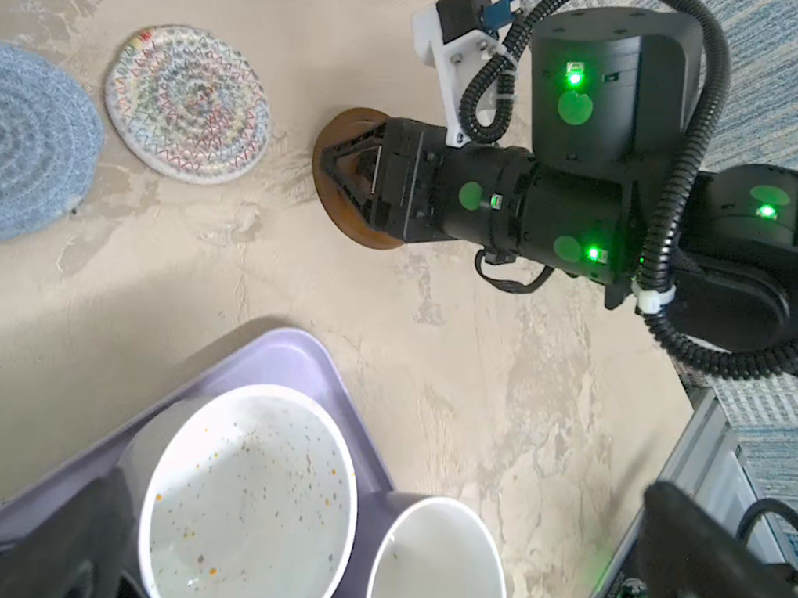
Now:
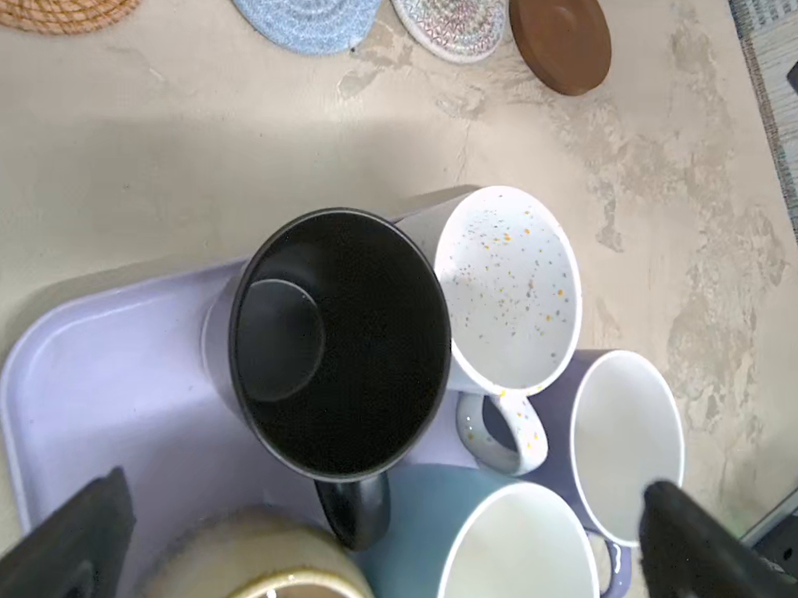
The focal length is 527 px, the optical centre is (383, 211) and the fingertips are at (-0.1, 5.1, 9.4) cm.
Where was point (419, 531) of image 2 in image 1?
out of view
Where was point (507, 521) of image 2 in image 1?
out of view
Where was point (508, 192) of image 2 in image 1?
[256, 385]
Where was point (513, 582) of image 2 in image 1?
out of view
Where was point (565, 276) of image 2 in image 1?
[335, 454]
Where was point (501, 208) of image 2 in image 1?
[242, 415]
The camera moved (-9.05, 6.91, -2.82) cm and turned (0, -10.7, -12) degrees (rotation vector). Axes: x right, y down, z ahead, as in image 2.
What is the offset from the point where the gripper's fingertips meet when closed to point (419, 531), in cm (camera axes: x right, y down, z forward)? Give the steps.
Match in image 1: out of view, so can't triangulate
Depth ≈ 20.8 cm
Right of the camera ≈ 1.4 cm
Down from the camera ≈ 11.9 cm
Offset = (right, down, depth) - fingertips = (1.4, 11.9, 20.8) - (-0.1, 5.1, 9.4) = (1.5, 6.8, 11.4) cm
Would closing now pinch that exact spot? no
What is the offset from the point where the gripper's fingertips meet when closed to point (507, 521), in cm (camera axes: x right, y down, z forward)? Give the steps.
Match in image 1: out of view, so can't triangulate
Depth ≈ 24.2 cm
Right of the camera ≈ 5.8 cm
Down from the camera ≈ 13.4 cm
Offset = (right, down, depth) - fingertips = (5.8, 13.4, 24.2) - (-0.1, 5.1, 9.4) = (5.9, 8.3, 14.8) cm
Would closing now pinch that exact spot? no
